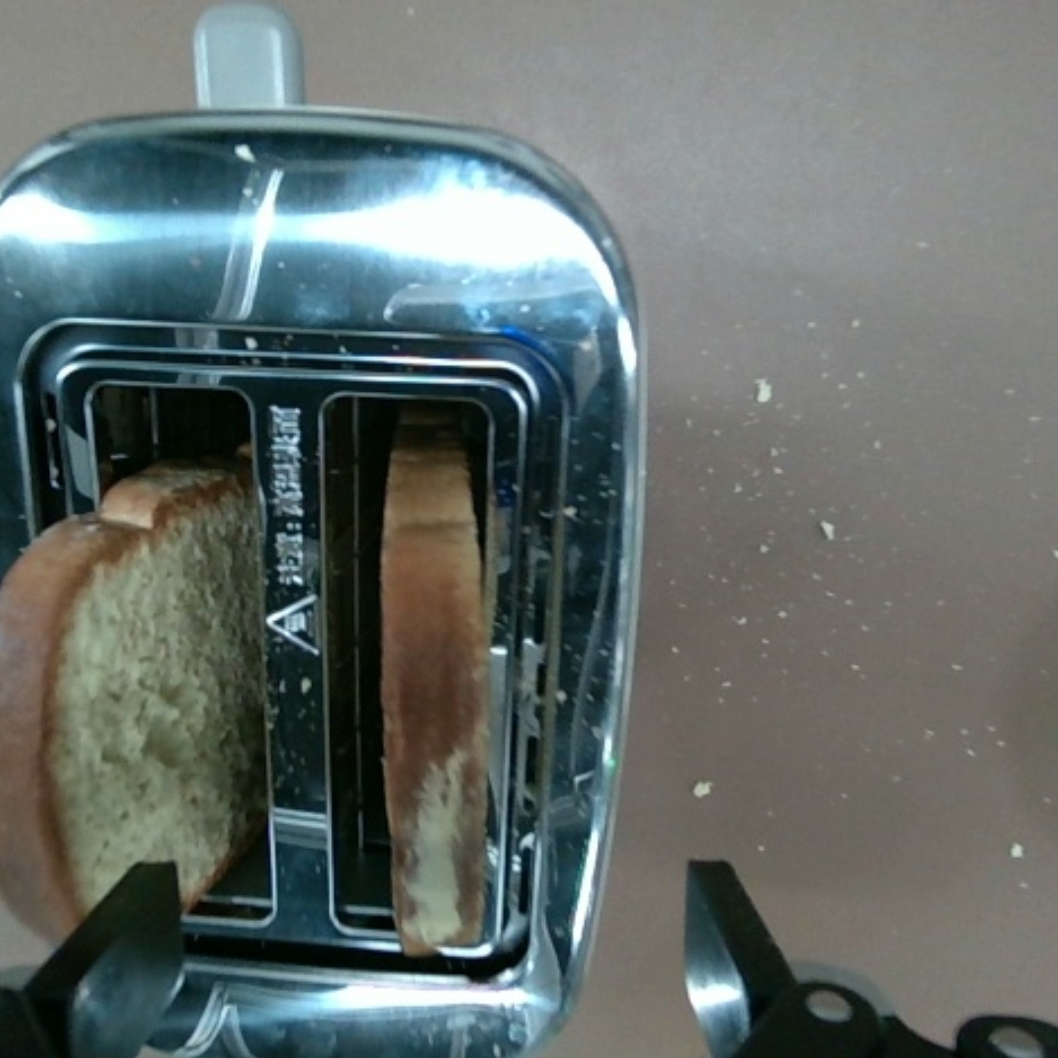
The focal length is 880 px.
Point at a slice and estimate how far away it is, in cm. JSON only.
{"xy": [434, 614], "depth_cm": 15.5}
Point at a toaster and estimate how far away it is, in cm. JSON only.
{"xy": [208, 280], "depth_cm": 17.7}
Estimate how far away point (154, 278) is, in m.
0.178
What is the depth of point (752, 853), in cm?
41.9
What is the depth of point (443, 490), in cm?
17.8
